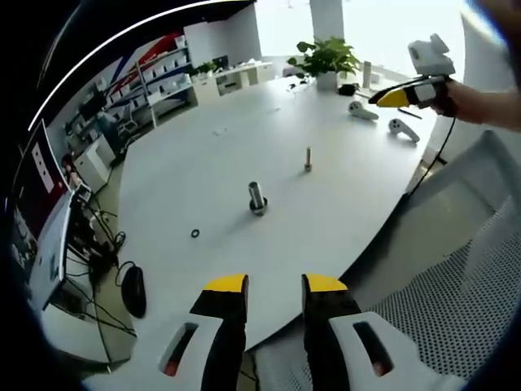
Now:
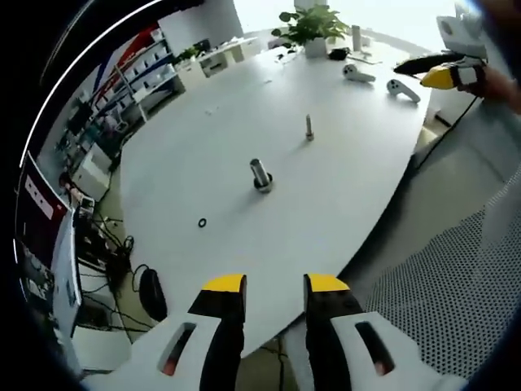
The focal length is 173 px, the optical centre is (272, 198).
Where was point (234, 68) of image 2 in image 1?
[247, 91]
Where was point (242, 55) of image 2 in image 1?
[256, 79]
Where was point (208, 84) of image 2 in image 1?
[221, 102]
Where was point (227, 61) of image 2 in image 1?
[242, 82]
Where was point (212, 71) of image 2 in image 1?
[227, 89]
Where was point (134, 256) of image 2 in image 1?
[122, 253]
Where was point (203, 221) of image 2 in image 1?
[197, 232]
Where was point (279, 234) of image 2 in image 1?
[267, 254]
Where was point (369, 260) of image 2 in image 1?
[352, 288]
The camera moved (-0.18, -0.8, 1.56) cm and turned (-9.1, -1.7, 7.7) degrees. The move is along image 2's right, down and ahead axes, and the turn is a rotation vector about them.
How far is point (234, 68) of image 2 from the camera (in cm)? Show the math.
Match in image 1: (247, 91)
Lens distortion: too large to triangulate
Depth by eye ≈ 83.4 cm
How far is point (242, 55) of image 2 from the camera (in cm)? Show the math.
Match in image 1: (256, 79)
Lens distortion: too large to triangulate
Depth by eye ≈ 222.7 cm
